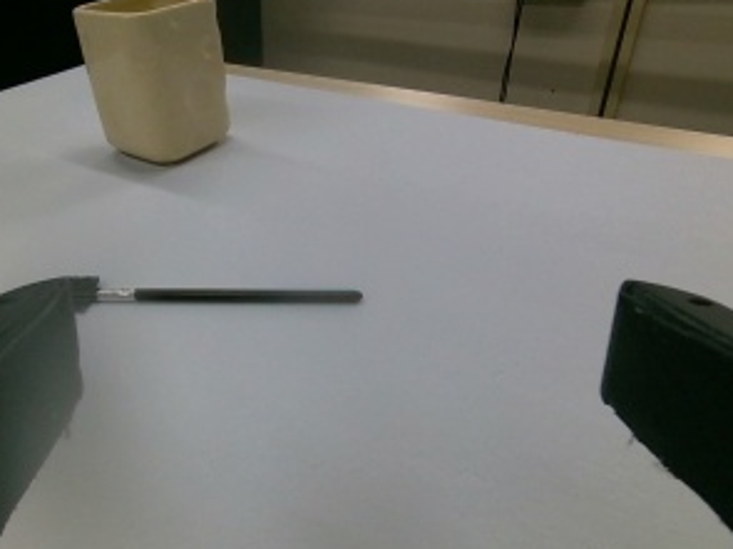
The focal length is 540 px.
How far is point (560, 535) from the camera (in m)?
0.17
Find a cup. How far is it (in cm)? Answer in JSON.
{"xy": [150, 33], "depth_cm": 35.6}
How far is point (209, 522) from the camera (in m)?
0.18
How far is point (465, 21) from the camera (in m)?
1.42
